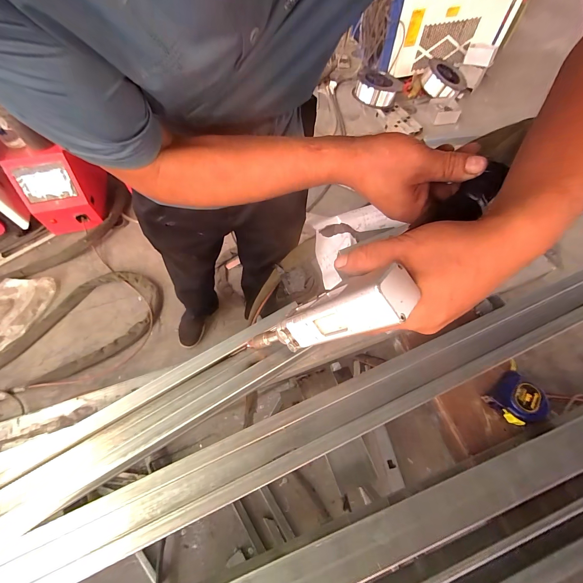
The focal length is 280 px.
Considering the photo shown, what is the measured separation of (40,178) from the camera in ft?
4.256

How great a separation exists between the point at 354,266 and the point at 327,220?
409 millimetres

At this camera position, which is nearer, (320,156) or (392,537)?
(320,156)

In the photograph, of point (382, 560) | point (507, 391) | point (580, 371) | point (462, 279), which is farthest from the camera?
point (580, 371)

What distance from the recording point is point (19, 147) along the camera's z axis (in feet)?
4.217

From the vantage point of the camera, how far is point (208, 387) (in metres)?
0.364

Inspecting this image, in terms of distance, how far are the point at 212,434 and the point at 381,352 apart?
0.744 meters

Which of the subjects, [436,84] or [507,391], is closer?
[507,391]

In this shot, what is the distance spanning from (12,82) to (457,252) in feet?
1.086

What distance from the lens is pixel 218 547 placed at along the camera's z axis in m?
0.924

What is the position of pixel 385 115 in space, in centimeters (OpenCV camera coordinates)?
(67.7, -126.2, 200.5)

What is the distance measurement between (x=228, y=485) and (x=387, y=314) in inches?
12.41

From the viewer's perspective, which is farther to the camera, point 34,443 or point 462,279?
point 34,443

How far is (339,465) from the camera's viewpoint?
52.6 centimetres

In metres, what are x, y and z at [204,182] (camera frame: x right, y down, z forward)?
(-0.092, -0.116, 0.297)

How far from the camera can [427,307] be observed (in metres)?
0.201

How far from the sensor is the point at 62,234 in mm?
1507

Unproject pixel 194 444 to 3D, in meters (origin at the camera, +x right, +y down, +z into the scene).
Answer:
(-0.348, 0.550, 1.007)

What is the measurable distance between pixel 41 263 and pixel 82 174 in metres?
0.514

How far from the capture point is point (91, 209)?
1.442 m

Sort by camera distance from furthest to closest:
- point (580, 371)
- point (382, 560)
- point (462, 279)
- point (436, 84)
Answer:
1. point (436, 84)
2. point (580, 371)
3. point (382, 560)
4. point (462, 279)

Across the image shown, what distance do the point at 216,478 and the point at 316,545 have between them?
14.0 cm

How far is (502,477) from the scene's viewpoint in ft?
1.177
